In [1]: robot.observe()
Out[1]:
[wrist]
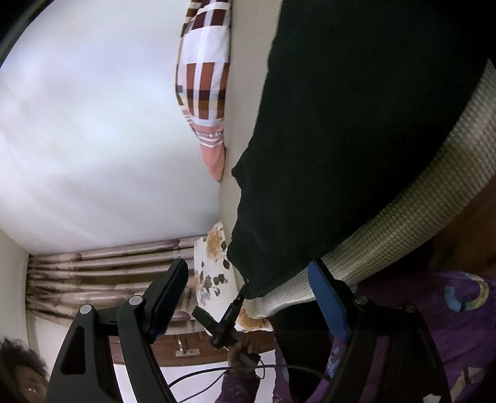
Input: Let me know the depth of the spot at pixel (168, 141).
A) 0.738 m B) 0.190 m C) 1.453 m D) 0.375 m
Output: A)
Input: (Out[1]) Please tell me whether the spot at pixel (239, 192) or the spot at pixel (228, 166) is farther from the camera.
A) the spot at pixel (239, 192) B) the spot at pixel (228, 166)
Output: B)
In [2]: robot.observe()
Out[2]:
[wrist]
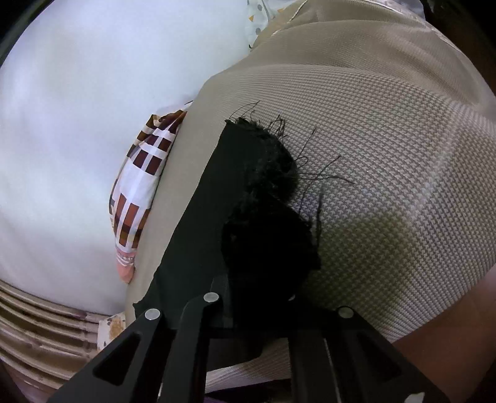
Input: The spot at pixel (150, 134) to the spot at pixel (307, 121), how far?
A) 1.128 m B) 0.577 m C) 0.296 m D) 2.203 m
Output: B)
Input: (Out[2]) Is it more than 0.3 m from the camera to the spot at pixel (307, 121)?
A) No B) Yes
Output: A)
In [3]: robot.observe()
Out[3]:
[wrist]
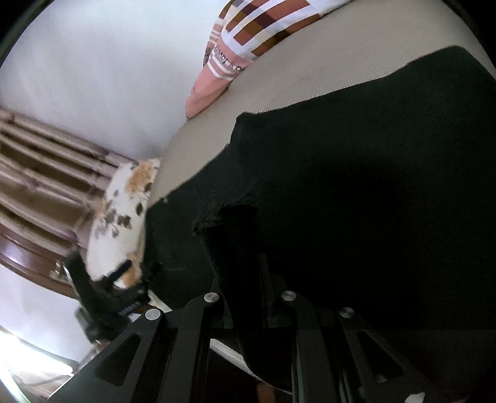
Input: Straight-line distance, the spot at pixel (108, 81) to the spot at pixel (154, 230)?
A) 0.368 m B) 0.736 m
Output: B)
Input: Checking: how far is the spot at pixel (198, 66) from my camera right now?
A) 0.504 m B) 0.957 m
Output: A)
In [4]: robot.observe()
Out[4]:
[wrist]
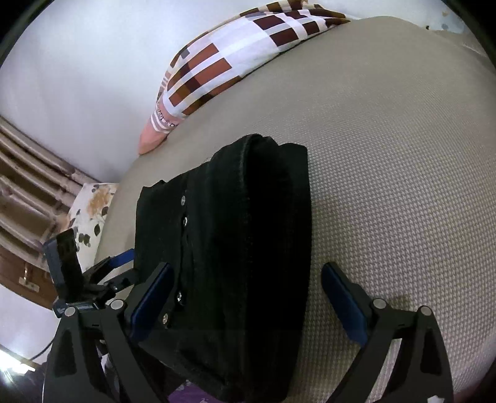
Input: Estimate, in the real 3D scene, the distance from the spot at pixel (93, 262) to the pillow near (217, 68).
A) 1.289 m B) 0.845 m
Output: B)
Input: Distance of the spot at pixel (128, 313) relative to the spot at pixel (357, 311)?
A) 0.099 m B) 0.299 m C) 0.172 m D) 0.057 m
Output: A)
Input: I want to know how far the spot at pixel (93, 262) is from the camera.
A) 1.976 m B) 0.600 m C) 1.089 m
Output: B)
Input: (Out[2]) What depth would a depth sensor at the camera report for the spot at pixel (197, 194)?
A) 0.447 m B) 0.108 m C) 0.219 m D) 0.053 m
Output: C)
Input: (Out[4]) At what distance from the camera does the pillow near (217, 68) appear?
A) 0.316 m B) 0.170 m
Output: A)
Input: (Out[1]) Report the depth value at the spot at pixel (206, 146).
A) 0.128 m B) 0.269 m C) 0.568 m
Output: C)
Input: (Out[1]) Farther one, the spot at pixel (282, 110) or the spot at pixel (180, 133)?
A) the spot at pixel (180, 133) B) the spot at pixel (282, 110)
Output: A)
